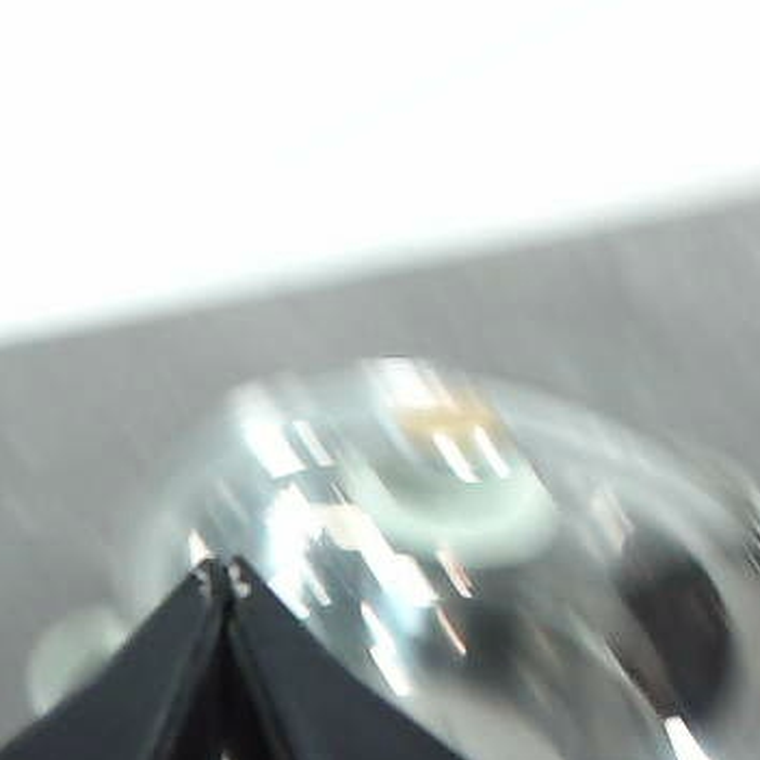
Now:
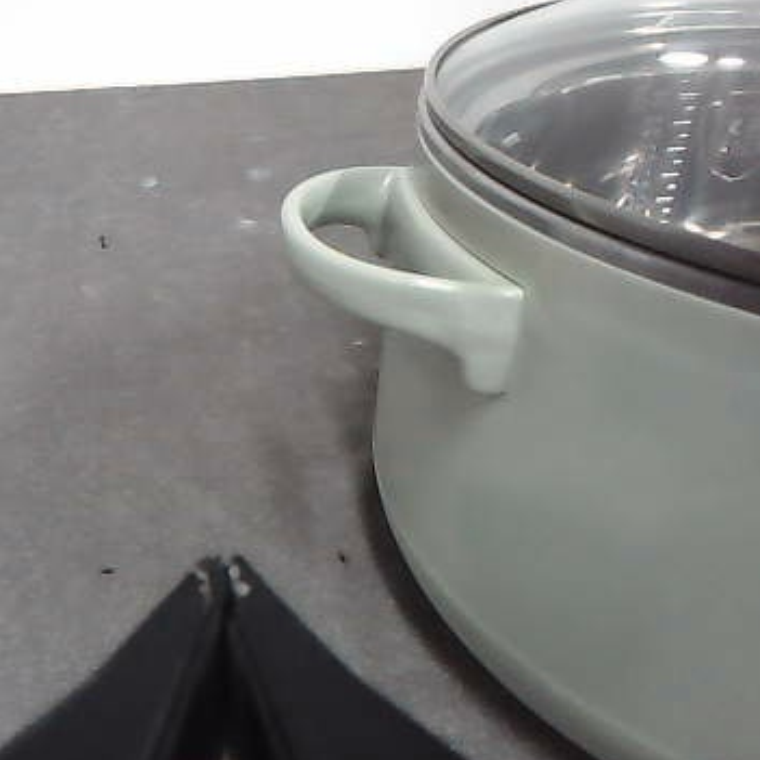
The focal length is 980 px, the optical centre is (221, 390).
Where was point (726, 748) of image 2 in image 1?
out of view
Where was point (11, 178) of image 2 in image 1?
out of view
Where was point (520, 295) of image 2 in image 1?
hidden
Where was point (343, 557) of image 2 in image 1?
out of view
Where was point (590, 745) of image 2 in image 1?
out of view
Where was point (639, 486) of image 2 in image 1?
out of view
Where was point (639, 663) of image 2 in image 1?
out of view
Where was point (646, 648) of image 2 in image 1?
out of view
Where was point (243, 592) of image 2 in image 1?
on the gripper
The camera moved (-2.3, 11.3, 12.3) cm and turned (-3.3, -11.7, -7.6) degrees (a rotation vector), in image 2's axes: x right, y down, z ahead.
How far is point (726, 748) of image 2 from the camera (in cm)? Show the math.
In image 1: out of view, so can't triangulate
Estimated depth ≈ 19.3 cm
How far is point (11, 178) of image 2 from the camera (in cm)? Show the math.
In image 1: out of view, so can't triangulate
Estimated depth ≈ 59.1 cm
